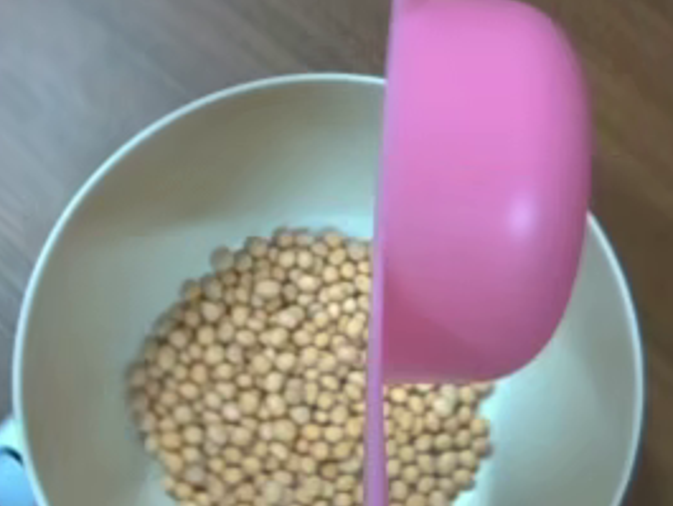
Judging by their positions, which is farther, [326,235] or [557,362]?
[326,235]

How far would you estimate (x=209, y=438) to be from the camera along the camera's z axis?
254 millimetres

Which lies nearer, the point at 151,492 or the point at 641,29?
the point at 151,492

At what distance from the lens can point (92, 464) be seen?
23.6 centimetres

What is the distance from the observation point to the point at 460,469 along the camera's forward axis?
271 mm

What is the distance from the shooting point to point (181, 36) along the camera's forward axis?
36.8 centimetres

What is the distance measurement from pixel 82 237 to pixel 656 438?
228mm

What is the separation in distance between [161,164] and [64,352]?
61mm

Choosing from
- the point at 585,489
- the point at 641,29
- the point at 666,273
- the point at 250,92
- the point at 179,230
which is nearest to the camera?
the point at 585,489

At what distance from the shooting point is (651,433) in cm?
31.7

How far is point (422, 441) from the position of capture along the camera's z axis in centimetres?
27.2

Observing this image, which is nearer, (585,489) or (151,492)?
(585,489)

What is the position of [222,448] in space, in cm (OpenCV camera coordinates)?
(-3.5, 6.1, 25.6)

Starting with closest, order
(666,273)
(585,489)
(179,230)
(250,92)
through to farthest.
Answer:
(585,489)
(250,92)
(179,230)
(666,273)

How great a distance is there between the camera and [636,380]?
219 millimetres

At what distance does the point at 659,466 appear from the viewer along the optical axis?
313mm

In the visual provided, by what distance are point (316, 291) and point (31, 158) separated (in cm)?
14.7

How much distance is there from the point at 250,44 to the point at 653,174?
18.6 cm

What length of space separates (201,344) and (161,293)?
22mm

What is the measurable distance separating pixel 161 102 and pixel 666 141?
22.2 centimetres

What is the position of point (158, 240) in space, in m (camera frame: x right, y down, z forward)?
(-0.055, -0.004, 0.263)

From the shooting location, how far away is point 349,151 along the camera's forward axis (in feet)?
0.864

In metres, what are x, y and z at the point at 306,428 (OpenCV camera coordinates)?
(-0.009, 0.055, 0.257)
